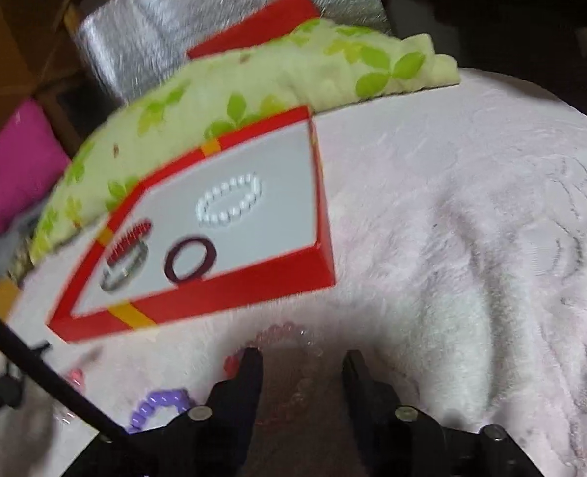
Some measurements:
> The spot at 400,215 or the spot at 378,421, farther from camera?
The spot at 400,215.
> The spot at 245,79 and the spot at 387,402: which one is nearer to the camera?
The spot at 387,402.
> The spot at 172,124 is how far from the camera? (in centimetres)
Approx. 40.8 cm.
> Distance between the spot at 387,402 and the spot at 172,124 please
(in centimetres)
Approx. 45.1 cm.
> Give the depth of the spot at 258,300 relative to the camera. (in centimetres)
Approx. 16.7 cm.
